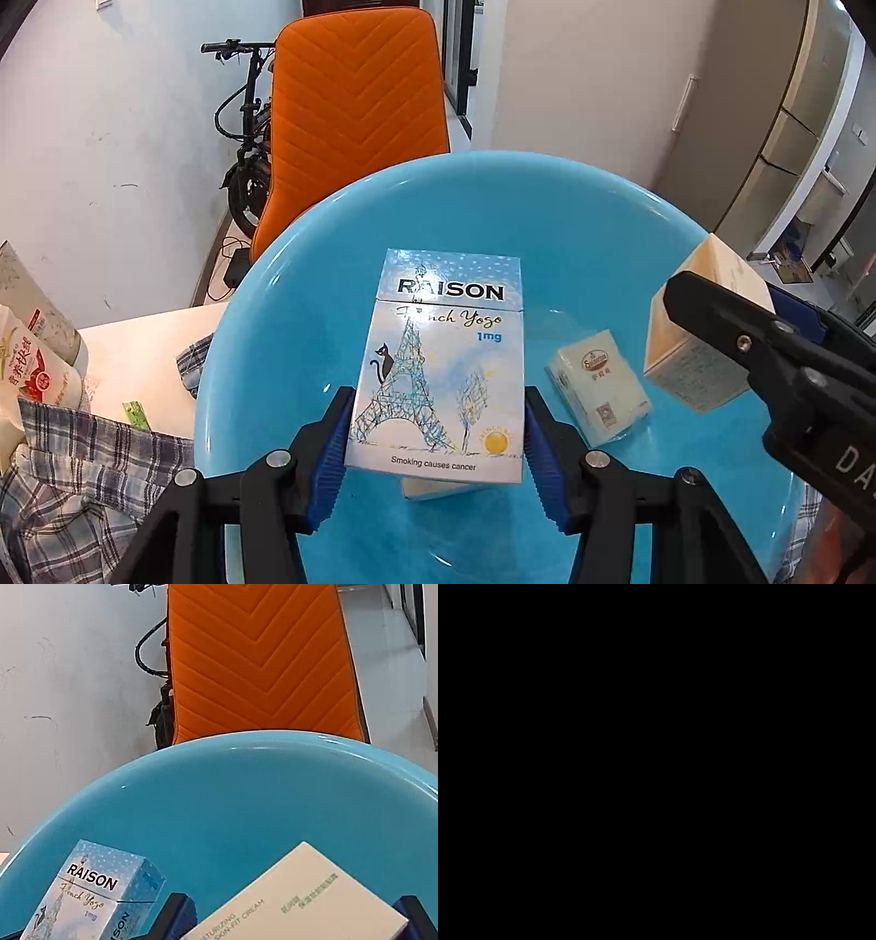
Please report how much more distance separates the camera from the spot at pixel column 158, row 721 than from the spot at pixel column 258, row 846. Reply in plain English.
The depth offset of the spot at pixel column 158, row 721 relative to the spot at pixel column 258, row 846 is 132.7 centimetres.
Compute the depth of the spot at pixel column 142, row 841 in camera coordinates. Reply in plain English.
Seen from the camera, the spot at pixel column 142, row 841 lies at a depth of 26.2 centimetres.
Is the spot at pixel column 431, row 885 nearer to the camera than the basin at column 266, row 783, or the other way round? Reply in plain English.
Between the spot at pixel column 431, row 885 and the basin at column 266, row 783, the nearer to the camera turns out to be the spot at pixel column 431, row 885.
In terms of distance from the camera, does the spot at pixel column 227, row 588 exceed the spot at pixel column 92, row 915? Write 1 for yes and 0 for no.
1
